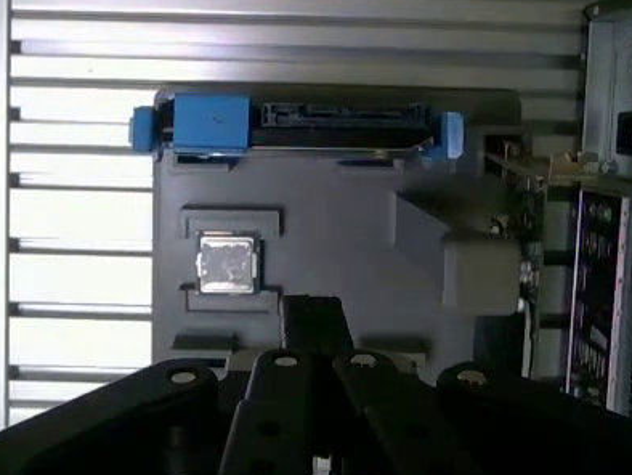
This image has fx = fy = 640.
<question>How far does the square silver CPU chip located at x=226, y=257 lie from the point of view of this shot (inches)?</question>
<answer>The square silver CPU chip located at x=226, y=257 sits about 14.2 inches away.</answer>
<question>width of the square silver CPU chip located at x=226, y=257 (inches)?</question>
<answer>I'd estimate 1.4 inches.</answer>
